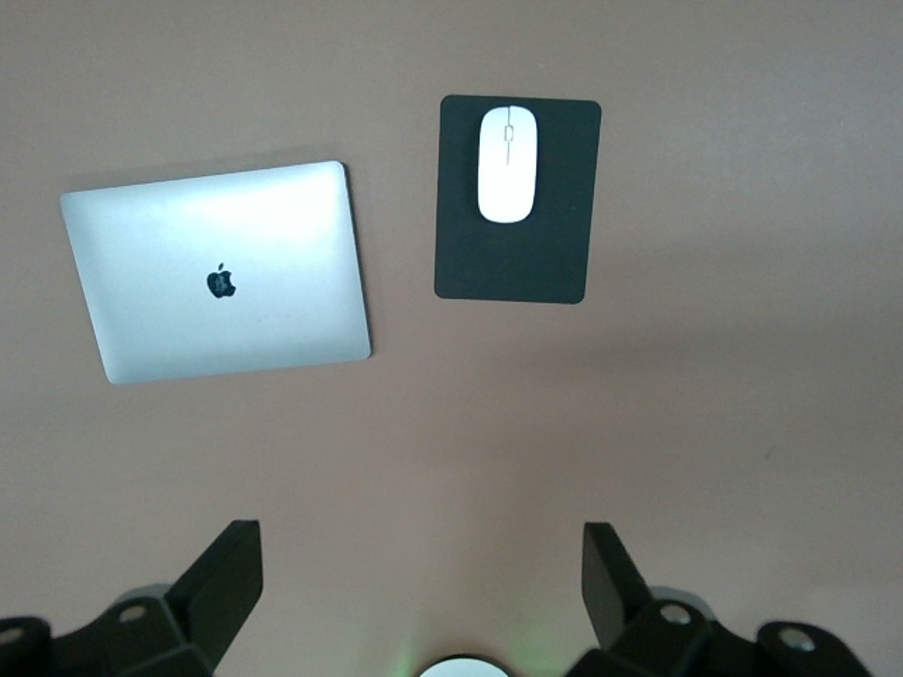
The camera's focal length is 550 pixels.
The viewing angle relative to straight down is 13°.
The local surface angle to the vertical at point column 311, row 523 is 90°.
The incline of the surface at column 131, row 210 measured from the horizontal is 2°.
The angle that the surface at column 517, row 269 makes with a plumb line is 90°.
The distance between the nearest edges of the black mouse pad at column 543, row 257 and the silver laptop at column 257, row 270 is 0.079 m.
